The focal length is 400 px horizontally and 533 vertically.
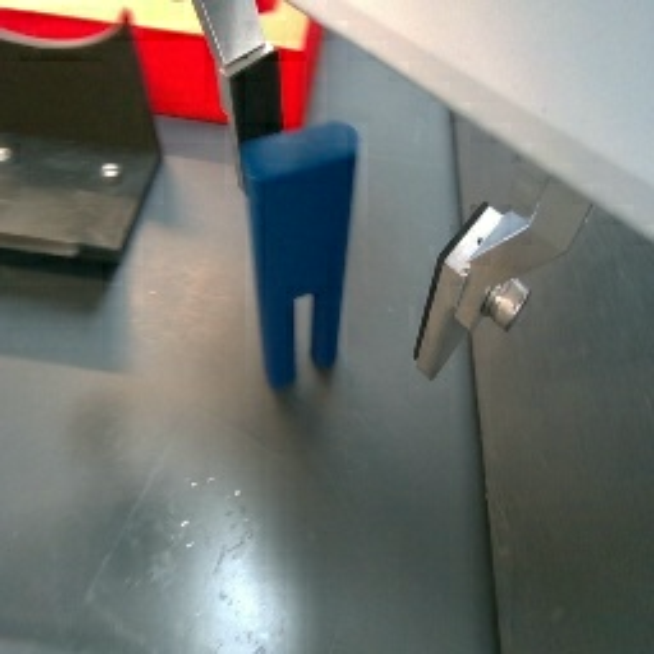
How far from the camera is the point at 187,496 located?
179 mm

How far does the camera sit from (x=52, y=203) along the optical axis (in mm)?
248

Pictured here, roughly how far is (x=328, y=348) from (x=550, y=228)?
0.412ft

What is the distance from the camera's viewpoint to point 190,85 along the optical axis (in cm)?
28.6

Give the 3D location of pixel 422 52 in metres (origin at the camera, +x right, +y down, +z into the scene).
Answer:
(0.019, -0.037, 0.072)

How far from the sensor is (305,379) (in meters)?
0.21

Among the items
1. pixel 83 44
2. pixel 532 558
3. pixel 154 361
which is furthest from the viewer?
pixel 83 44

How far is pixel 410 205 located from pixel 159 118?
19.5 cm

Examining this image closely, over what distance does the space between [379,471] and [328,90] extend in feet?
0.80

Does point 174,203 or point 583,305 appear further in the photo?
point 174,203

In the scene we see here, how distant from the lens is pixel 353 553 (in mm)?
171

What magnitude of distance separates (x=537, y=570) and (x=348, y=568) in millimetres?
73

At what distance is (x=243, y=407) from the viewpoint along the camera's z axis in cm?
19.9

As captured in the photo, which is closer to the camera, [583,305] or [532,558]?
[532,558]

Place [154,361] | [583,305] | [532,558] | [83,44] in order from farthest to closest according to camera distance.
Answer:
[83,44] > [154,361] > [583,305] > [532,558]

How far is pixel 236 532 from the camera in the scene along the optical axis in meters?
0.17

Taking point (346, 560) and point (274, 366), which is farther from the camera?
point (274, 366)

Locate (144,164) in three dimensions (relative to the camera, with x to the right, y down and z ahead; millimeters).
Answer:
(-118, -82, 267)

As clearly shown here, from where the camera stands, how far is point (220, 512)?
0.18m

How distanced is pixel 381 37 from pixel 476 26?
18mm

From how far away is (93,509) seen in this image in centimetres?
17.5

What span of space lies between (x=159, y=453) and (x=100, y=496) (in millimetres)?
28

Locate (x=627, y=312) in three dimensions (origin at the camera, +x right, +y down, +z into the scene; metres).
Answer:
(0.124, -0.004, 0.160)
